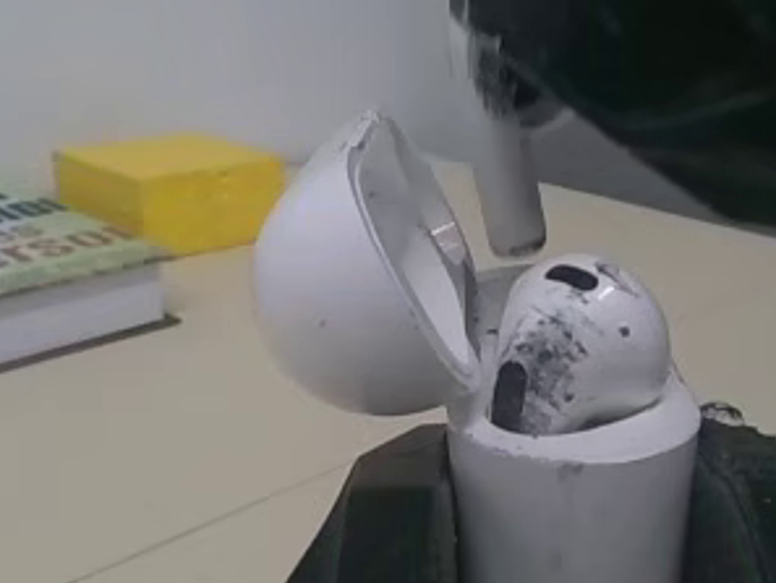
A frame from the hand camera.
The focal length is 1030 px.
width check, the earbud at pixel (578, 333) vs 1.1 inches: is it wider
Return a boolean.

False

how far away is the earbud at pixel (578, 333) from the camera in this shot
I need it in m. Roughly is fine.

Approx. 0.07 metres

